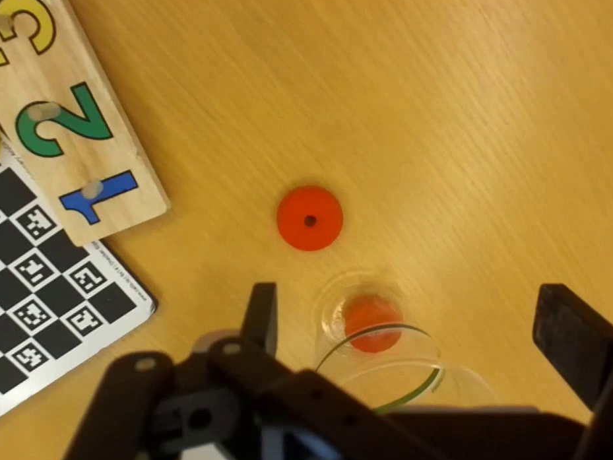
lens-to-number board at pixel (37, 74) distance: 23.0 cm
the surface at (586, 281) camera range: 29.8 cm
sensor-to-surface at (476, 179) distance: 27.2 cm
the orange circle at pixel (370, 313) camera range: 28.8 cm
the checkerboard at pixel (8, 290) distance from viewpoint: 27.3 cm
